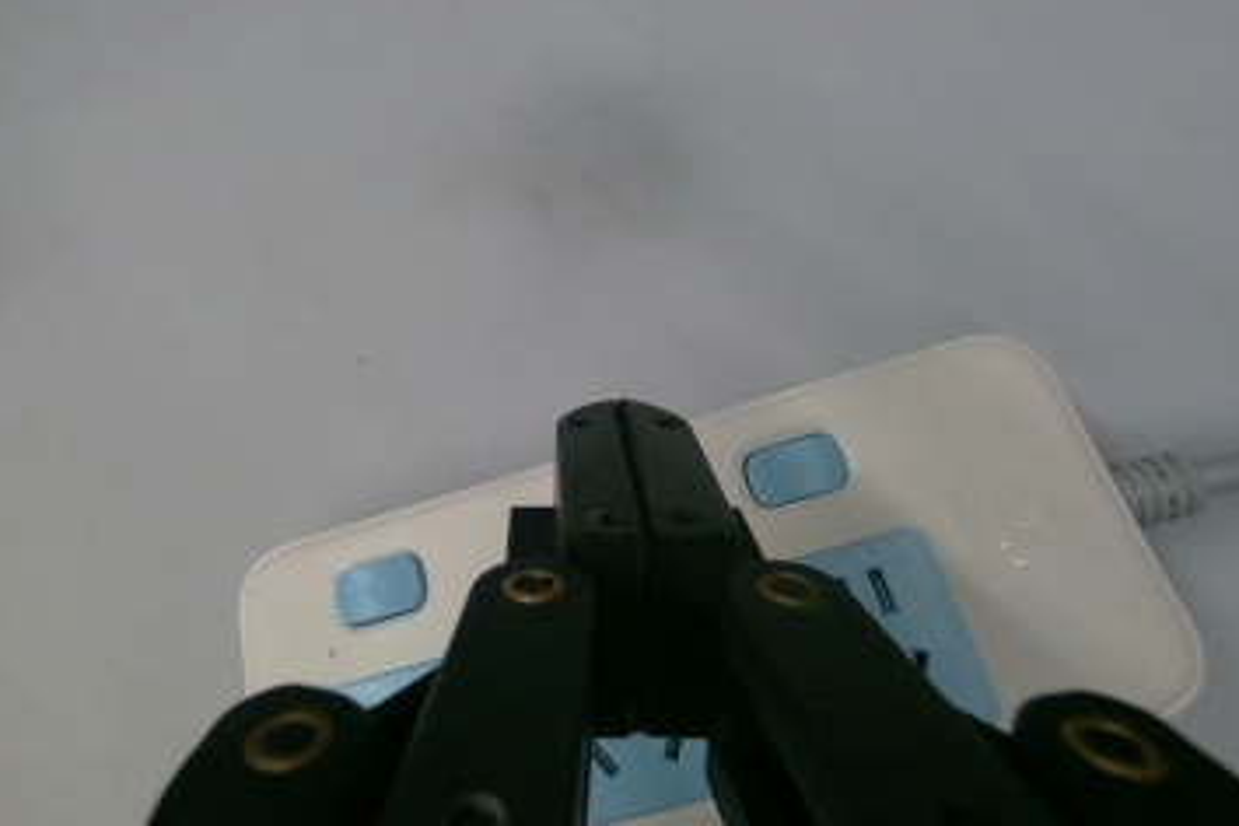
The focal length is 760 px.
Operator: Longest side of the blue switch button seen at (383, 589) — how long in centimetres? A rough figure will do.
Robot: 2 cm.
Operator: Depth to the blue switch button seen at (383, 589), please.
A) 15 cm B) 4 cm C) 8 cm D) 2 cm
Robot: A)
